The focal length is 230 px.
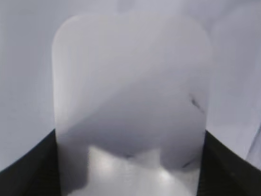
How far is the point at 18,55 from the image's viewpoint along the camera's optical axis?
19.8 cm

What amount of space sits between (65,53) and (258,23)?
0.172 m

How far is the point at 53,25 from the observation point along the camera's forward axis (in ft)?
0.628

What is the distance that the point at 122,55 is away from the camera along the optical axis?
87mm

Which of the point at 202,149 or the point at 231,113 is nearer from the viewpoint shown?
the point at 202,149

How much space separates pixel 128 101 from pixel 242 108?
0.509 ft

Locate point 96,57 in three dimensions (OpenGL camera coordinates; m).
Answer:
(-0.013, 0.015, -0.088)

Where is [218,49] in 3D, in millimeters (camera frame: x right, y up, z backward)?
(74, 41, -197)

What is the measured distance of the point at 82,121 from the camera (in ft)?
0.308

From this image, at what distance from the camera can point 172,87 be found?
9.0 cm

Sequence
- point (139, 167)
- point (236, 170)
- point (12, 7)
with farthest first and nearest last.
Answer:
point (12, 7)
point (139, 167)
point (236, 170)

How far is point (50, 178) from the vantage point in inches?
3.54

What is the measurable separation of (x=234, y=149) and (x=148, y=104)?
163mm

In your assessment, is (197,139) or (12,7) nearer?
(197,139)

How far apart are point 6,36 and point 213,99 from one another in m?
0.184

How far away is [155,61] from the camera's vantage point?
8.8 centimetres

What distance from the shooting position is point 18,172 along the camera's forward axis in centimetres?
7.7
